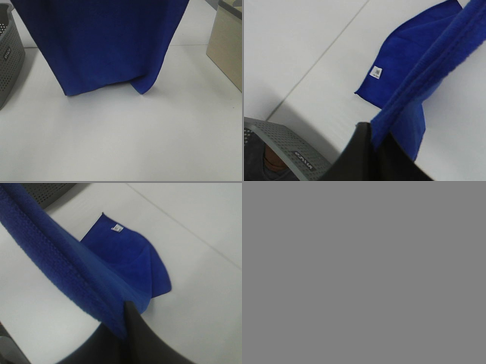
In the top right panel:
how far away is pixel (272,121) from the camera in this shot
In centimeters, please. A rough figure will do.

63 cm

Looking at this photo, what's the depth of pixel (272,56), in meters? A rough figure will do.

0.68 m

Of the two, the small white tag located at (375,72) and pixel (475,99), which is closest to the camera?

Pixel (475,99)

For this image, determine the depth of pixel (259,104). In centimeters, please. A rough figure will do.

65 cm

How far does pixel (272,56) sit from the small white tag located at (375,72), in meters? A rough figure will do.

0.31 m

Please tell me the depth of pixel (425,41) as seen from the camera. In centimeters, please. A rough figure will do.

53 cm

